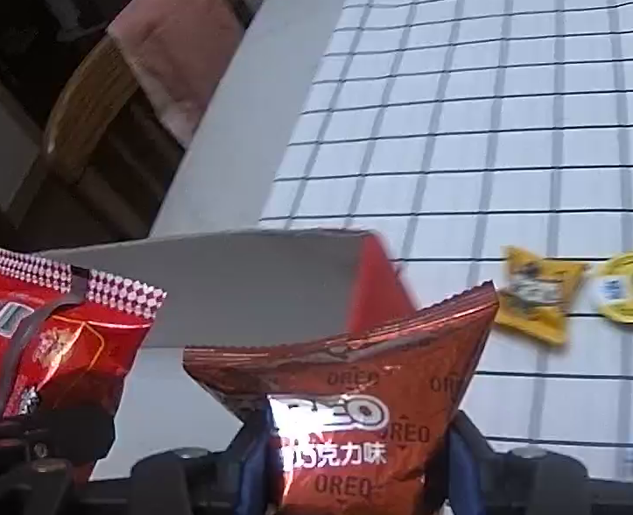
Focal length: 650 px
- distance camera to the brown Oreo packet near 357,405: 12.0 centimeters
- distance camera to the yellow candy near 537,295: 34.1 centimeters
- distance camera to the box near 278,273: 34.6 centimeters
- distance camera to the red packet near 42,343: 18.6 centimeters
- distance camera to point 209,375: 13.3 centimeters
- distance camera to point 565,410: 31.8 centimeters
